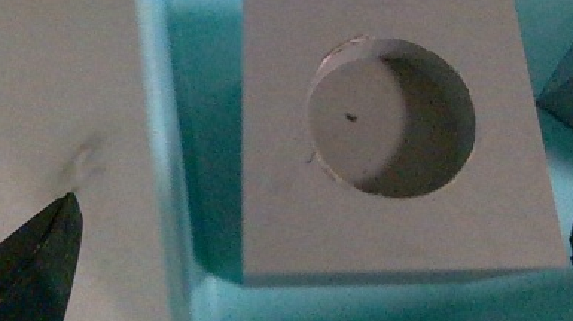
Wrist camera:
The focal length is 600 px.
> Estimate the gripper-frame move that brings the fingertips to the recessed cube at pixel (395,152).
3.2 cm right; 4.0 cm down; 6.7 cm forward
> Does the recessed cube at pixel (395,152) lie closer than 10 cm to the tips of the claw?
Yes
